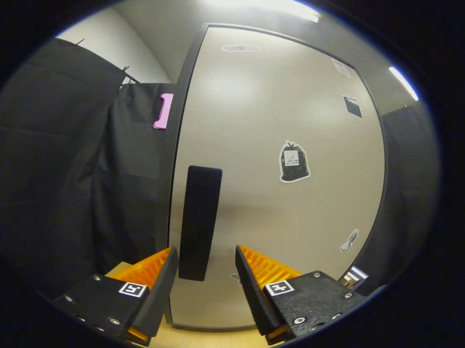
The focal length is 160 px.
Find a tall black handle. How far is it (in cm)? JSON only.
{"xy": [203, 182], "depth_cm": 14.6}
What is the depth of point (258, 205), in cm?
17.2
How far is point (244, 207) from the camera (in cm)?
17.3
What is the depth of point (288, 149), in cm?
16.8
